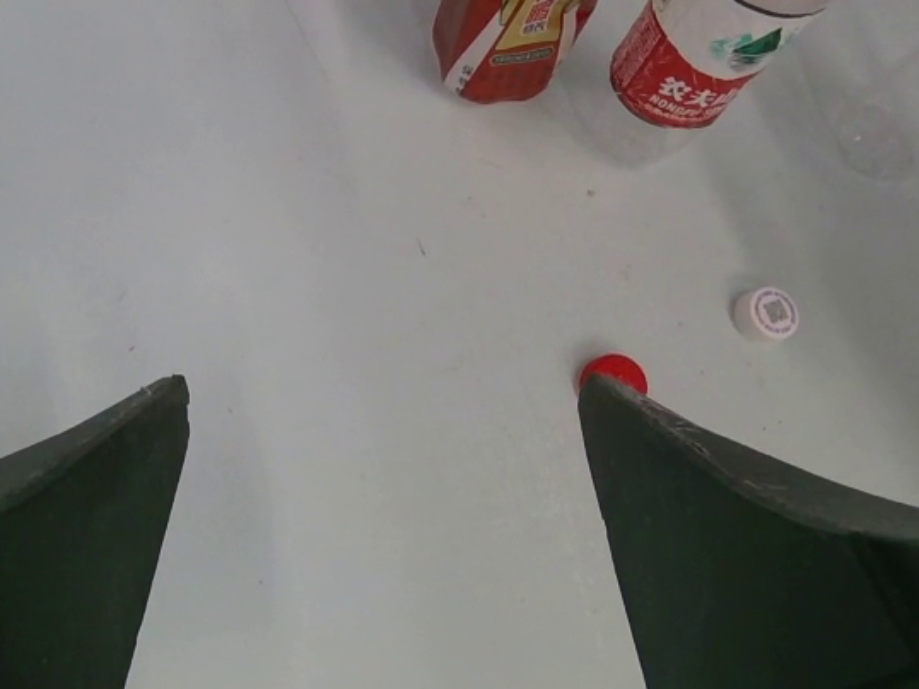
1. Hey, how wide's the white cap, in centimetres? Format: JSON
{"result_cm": 3.4}
